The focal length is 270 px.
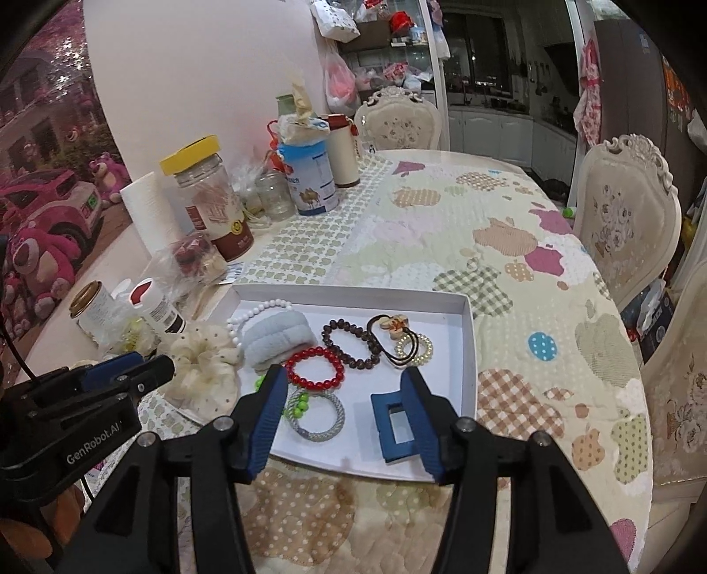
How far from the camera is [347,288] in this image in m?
0.343

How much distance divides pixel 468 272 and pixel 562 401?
227 millimetres

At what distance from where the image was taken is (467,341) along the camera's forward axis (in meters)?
0.274

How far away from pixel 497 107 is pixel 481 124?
517 millimetres

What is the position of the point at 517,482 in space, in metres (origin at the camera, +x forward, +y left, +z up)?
(0.062, -0.060, -0.061)

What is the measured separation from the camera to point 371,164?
75.4cm

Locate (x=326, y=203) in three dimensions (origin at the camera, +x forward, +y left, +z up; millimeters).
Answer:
(571, 31, 219)

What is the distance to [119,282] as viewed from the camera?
1.303ft

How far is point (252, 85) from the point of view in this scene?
639 millimetres

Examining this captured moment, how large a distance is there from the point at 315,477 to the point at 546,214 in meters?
0.629

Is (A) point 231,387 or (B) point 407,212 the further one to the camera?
(B) point 407,212

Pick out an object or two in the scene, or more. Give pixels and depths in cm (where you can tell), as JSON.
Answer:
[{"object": "red bead bracelet", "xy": [309, 353]}, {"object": "shallow white tray", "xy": [471, 349], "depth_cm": 25.4}, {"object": "grey mesh bangle", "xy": [339, 420]}]

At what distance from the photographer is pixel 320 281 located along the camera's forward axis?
0.413m

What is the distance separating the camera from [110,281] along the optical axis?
14.85 inches

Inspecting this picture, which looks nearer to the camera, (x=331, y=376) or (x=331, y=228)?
(x=331, y=376)

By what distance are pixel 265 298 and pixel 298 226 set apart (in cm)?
22.2

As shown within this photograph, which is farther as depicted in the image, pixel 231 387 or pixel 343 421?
pixel 231 387

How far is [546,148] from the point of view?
1825mm
